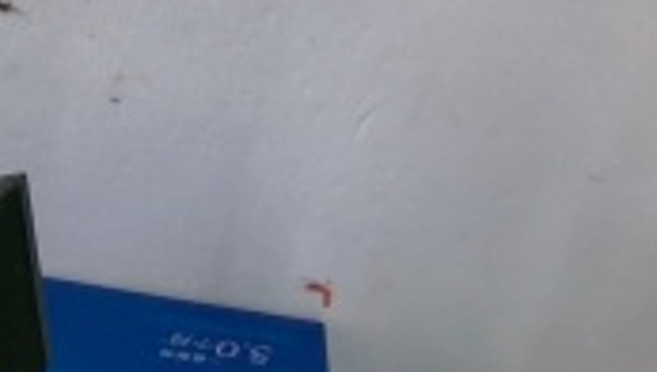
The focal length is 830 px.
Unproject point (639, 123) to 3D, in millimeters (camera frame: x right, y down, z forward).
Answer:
(105, -21, 272)

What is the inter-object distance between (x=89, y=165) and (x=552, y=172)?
5.99 inches

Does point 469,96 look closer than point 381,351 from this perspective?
Yes

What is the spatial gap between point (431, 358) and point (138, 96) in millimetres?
137

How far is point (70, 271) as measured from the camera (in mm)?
278

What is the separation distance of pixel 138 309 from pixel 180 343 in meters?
0.023

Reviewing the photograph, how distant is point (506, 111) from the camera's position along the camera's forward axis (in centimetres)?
26.8

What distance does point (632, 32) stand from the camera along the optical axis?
262 millimetres

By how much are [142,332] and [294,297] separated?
0.178ft

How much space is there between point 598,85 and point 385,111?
2.78 inches

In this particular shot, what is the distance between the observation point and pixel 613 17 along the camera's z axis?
0.260 metres

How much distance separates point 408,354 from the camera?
11.65 inches

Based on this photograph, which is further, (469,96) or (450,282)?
(450,282)

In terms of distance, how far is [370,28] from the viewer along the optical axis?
257 mm

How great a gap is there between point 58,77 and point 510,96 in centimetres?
14.3

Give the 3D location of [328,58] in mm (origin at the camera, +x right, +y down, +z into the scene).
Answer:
(0, -40, 259)

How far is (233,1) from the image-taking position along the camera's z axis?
0.827 feet

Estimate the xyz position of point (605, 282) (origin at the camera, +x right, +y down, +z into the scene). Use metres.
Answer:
(0.099, 0.035, 0.291)

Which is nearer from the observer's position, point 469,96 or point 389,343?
point 469,96

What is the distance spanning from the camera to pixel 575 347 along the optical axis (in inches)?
11.78

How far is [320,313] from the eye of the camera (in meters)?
0.288
